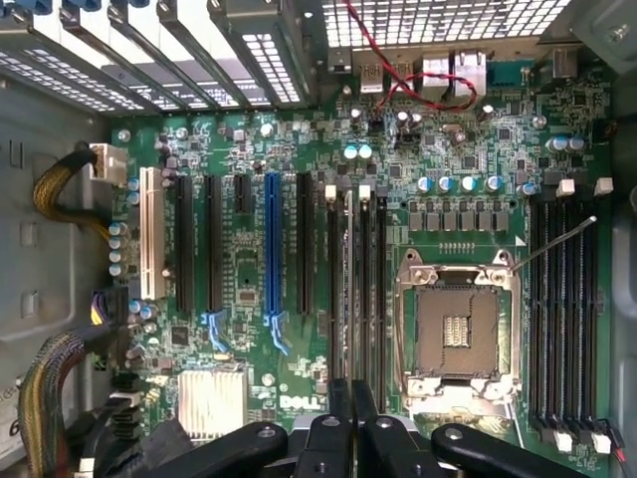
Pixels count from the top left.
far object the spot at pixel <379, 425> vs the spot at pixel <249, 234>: spot at pixel <249, 234>
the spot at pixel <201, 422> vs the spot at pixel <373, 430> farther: spot at pixel <201, 422>
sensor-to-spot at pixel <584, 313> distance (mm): 235
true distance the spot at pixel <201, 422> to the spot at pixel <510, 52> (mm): 296
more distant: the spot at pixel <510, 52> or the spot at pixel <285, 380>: spot at pixel <285, 380>
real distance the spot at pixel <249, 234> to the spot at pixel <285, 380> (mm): 101
